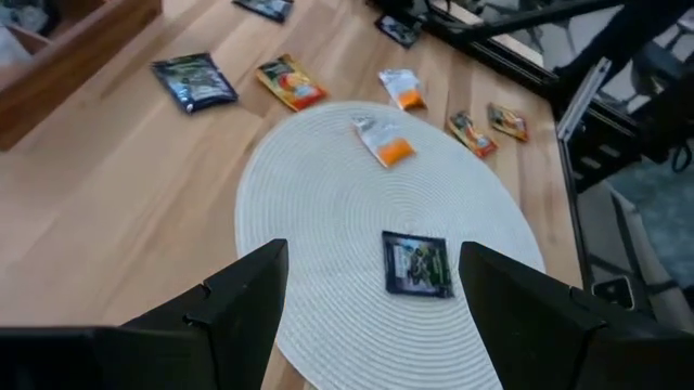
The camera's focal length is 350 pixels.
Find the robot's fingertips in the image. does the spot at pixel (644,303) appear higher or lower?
Lower.
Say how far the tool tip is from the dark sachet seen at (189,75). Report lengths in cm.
Roughly 36 cm.
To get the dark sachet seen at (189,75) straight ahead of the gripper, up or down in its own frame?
Up.
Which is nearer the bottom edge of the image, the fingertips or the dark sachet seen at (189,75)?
The fingertips.
